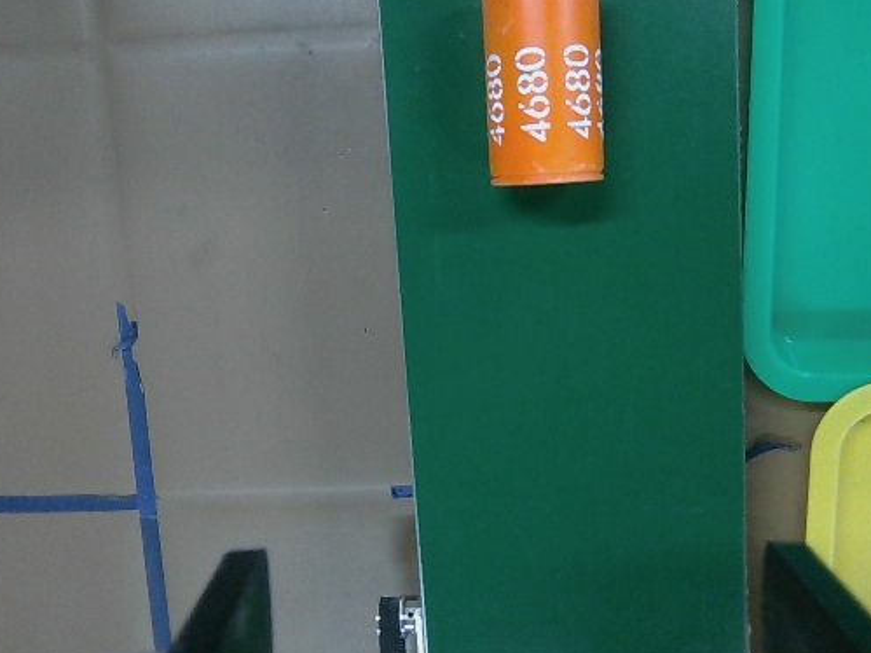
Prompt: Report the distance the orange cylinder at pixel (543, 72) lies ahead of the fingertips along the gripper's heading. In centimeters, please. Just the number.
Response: 15.4

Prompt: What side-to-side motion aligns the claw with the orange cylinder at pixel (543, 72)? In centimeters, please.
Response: right: 2.2

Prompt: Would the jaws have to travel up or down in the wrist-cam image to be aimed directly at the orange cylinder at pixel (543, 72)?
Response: up

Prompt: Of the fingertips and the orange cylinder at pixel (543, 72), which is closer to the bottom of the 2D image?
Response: the fingertips

